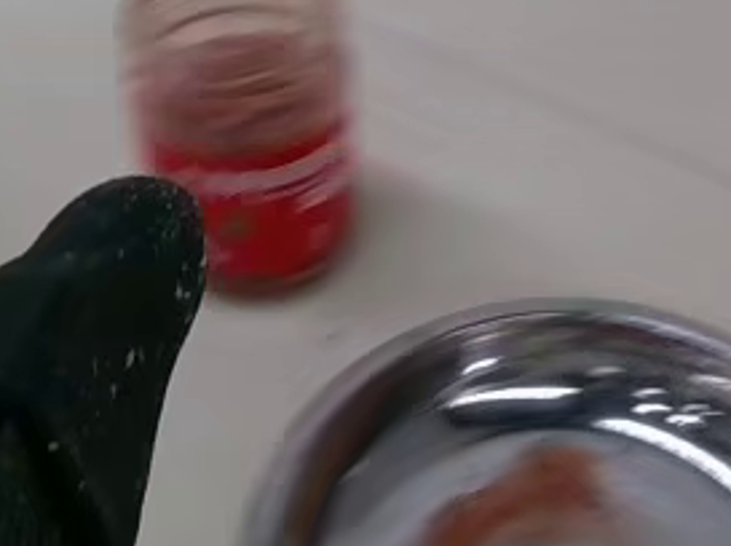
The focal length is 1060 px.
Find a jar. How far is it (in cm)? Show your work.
Location: (215, 113)
Endpoints: (140, 135), (347, 106)
Apparent size = √((347 − 140)² + (135 − 106)²) = 209 px
True size ≈ 5.4 cm
Depth = focal length × true size ÷ apparent size = 1060 × 5.4 ÷ 209 = 27.4 cm
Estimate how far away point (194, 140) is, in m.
0.26
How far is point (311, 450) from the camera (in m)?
0.24
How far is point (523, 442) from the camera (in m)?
0.26
